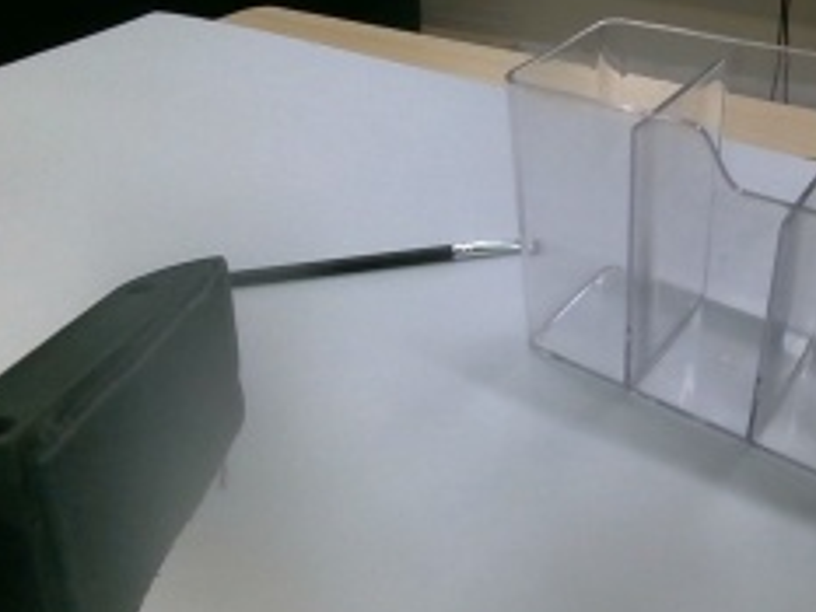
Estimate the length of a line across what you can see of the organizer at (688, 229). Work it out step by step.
Real span ≈ 11.3 cm
Edges: (669, 403), (791, 49)
Span in the image = √((791 − 669)² + (403 − 49)²) = 374 px
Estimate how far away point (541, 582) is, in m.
0.196
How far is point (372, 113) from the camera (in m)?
0.439
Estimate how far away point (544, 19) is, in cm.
165.1
